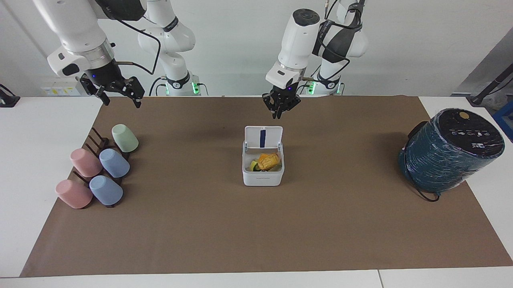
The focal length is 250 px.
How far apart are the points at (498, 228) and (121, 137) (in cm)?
143.5
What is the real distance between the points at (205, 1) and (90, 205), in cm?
125.3
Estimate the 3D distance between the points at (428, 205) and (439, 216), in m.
0.048
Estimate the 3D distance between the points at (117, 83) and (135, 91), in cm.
4.4
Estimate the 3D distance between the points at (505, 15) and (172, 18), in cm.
211.6
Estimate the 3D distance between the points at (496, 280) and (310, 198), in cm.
62.8
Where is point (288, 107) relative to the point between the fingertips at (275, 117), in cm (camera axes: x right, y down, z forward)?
4.0, -2.8, -4.5
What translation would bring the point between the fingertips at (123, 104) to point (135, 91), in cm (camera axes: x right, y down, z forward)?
6.7, -2.3, -6.5
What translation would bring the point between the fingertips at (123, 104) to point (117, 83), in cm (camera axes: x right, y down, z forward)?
3.2, -3.9, -8.5
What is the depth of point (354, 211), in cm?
90.1
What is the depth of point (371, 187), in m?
0.959
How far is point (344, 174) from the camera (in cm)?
99.1
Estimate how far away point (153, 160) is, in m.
1.010
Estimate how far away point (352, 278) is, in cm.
77.3
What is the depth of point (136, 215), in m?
0.876
